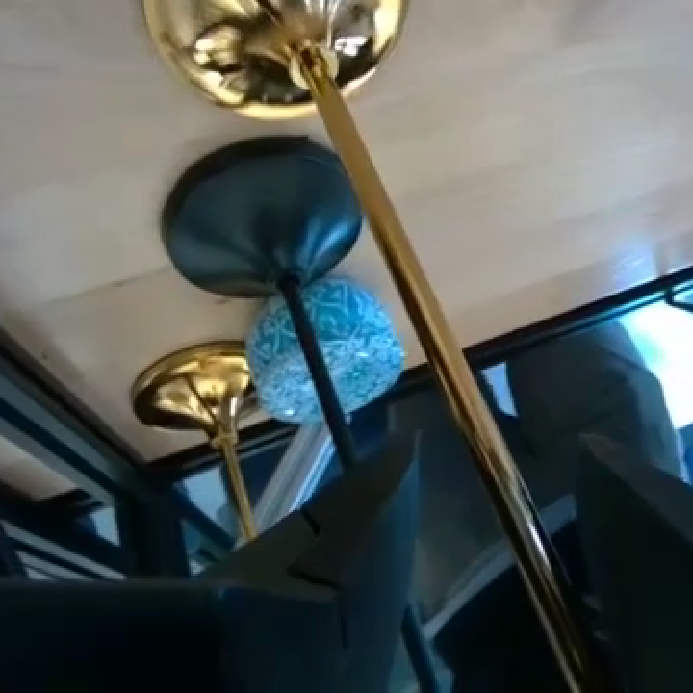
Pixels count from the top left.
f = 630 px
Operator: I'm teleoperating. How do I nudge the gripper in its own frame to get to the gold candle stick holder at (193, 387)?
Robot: Left 116 mm, down 51 mm, forward 150 mm.
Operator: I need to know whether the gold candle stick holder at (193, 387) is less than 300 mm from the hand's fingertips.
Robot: Yes.
